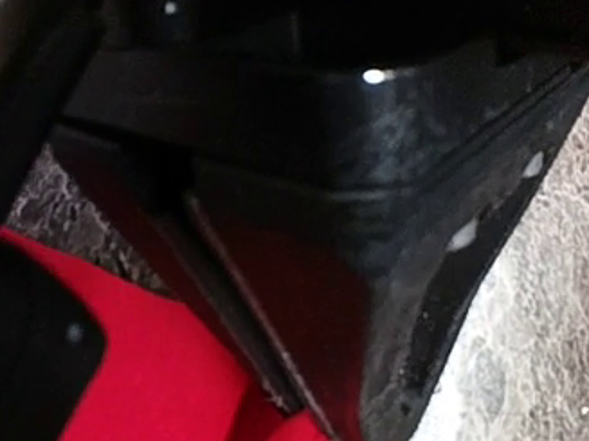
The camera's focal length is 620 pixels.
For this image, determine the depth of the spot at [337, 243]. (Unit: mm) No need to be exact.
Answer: About 48 millimetres from the camera.
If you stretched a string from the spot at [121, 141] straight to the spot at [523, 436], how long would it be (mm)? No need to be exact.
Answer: They're about 116 millimetres apart.
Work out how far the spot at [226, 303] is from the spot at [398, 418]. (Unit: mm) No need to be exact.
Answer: I'd say 37 millimetres.
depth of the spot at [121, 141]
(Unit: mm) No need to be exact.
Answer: Roughly 63 millimetres.
